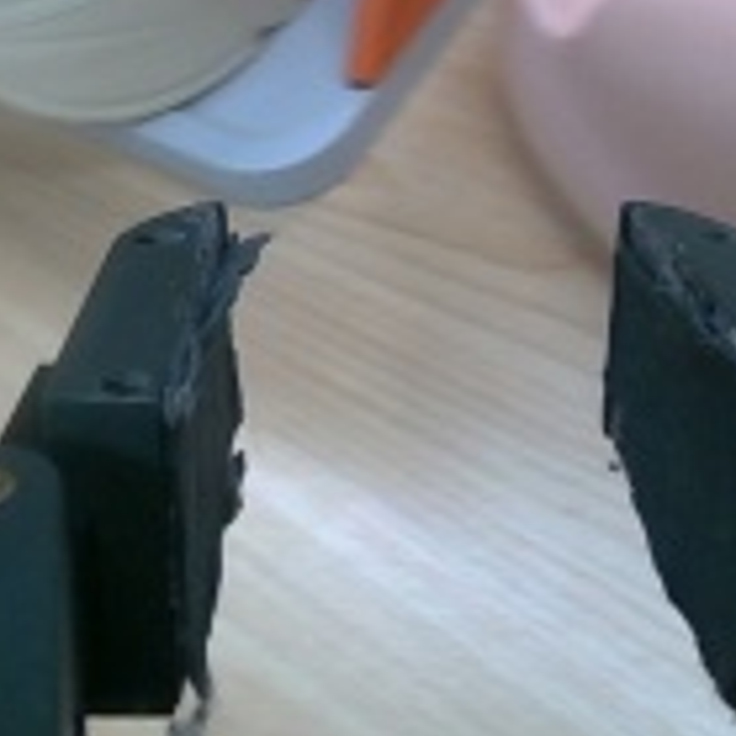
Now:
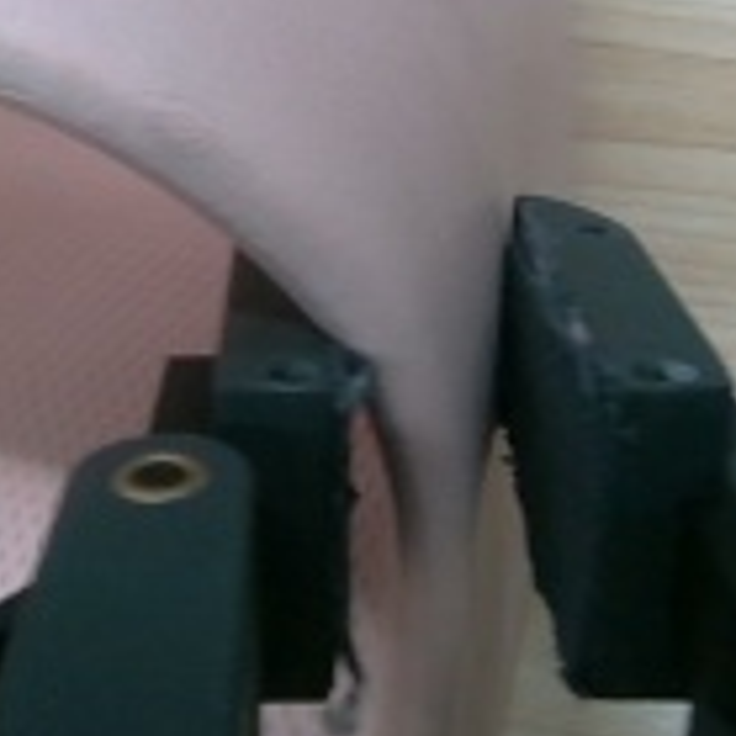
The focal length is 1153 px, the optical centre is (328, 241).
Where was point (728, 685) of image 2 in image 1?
on the gripper
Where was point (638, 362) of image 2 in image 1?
on the gripper
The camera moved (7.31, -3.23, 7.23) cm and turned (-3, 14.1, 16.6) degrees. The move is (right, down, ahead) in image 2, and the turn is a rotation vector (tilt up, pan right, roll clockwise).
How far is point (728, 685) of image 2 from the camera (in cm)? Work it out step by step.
In image 1: it moves with the camera, so can't triangulate
Depth ≈ 7.2 cm
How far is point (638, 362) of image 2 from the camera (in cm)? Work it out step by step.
In image 1: it moves with the camera, so can't triangulate
Depth ≈ 7.5 cm
